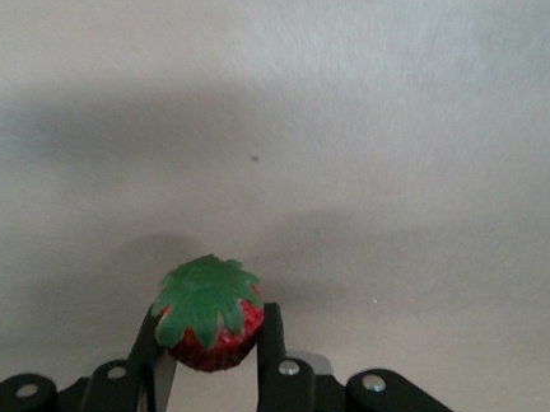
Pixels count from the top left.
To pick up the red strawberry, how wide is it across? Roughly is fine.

0.03 m

